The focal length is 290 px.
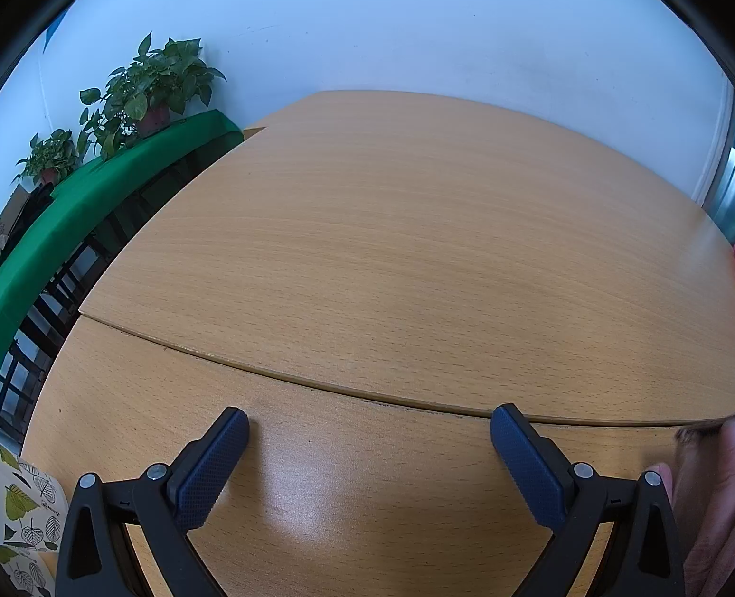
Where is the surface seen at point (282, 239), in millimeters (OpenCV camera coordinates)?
(-56, -40, 186)

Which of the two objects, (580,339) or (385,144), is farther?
(385,144)

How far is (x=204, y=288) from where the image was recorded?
0.160 metres

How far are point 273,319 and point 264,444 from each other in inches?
2.50

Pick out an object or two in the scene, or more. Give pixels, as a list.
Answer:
- green-covered shelf (83,207)

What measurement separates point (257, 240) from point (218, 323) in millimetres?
69

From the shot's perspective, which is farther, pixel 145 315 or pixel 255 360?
pixel 145 315

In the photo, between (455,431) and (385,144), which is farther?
(385,144)

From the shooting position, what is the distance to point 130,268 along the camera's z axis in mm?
180

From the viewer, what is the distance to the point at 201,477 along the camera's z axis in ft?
0.212

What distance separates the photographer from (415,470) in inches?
3.80

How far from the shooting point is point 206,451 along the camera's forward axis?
0.073 m

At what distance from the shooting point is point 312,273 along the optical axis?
6.46 inches

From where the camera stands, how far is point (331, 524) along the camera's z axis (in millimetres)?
83

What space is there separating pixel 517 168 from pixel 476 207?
13.1 cm

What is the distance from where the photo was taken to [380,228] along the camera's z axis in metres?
0.191

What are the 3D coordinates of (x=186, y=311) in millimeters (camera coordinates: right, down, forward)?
(-107, 6, 149)

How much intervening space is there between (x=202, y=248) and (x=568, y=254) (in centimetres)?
26.9
